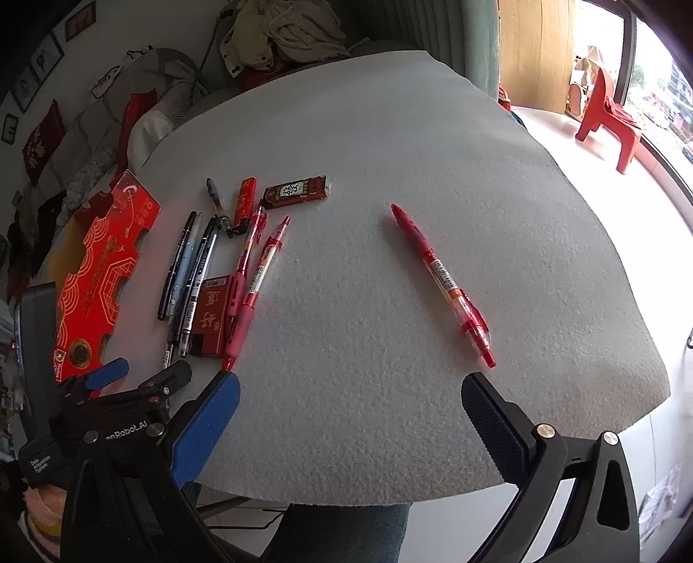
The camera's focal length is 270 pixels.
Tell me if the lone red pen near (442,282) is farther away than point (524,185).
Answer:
No.
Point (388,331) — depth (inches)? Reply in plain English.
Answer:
The depth of point (388,331) is 6.5 inches.
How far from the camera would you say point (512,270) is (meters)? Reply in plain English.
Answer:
Seen from the camera, point (512,270) lies at a depth of 0.163 meters.
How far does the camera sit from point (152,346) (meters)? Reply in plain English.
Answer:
Point (152,346) sits 0.203 meters from the camera.
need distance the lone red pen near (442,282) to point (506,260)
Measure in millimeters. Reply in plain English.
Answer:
The estimated distance from point (506,260) to the lone red pen near (442,282) is 57 millimeters.
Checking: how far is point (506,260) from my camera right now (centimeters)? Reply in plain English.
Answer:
The z-distance from the camera to point (506,260) is 16.7 centimeters.
